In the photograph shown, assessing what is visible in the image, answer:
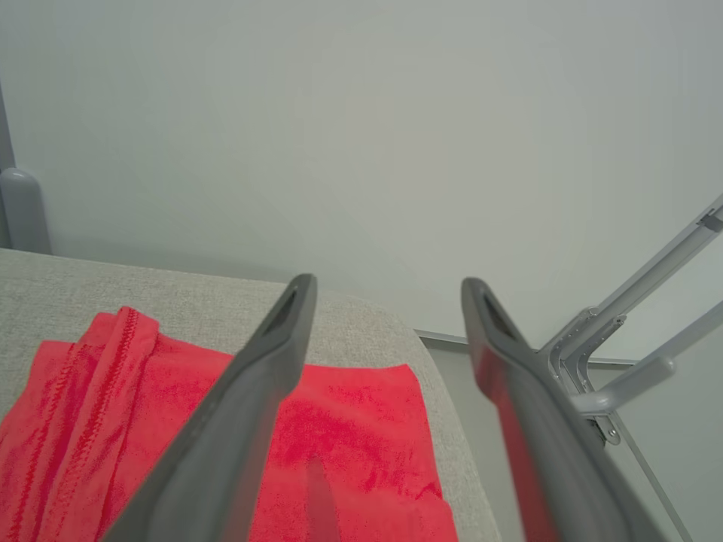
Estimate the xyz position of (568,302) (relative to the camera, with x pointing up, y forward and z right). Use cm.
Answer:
(-7.2, 78.8, 46.9)

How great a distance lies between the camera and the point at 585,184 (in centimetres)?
56.3

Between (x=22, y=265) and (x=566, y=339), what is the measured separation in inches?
35.32

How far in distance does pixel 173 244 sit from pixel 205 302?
12.94 inches

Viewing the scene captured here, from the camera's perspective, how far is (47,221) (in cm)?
50.0

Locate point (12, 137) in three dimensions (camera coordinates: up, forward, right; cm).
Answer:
(14.9, 42.0, -38.9)

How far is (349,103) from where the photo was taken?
440 millimetres

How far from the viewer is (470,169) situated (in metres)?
0.52

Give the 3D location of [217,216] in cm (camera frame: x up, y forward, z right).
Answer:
(7.7, 52.6, -20.0)

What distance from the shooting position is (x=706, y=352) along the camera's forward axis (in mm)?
626

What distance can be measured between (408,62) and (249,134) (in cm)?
20.7

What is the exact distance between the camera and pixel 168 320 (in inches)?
9.67

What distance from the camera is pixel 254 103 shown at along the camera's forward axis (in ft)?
1.41

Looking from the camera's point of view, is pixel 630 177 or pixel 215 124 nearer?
pixel 215 124

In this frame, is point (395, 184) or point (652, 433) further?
point (652, 433)

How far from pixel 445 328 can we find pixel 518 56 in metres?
0.53

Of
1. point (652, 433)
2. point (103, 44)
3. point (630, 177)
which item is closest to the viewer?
point (103, 44)

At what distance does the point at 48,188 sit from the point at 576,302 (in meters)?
0.95

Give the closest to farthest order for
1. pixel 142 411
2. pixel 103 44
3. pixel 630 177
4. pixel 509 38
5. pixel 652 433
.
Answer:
1. pixel 142 411
2. pixel 103 44
3. pixel 509 38
4. pixel 630 177
5. pixel 652 433

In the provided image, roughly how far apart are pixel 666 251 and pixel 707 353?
207mm

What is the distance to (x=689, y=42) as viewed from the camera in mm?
416

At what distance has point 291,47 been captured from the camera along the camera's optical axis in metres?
0.39

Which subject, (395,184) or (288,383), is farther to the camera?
(395,184)
